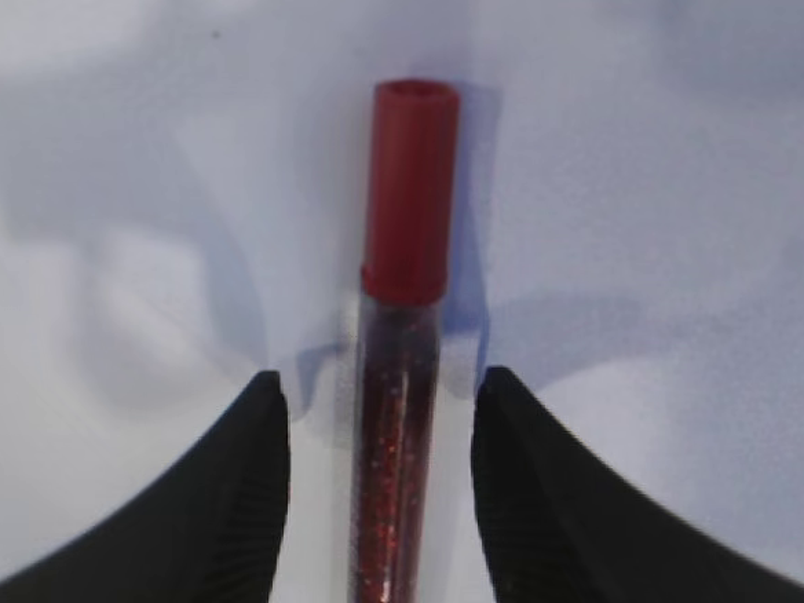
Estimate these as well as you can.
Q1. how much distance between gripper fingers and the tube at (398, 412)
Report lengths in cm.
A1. Approx. 0.7 centimeters.

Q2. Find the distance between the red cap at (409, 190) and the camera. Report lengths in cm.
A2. Approx. 9.9 centimeters.

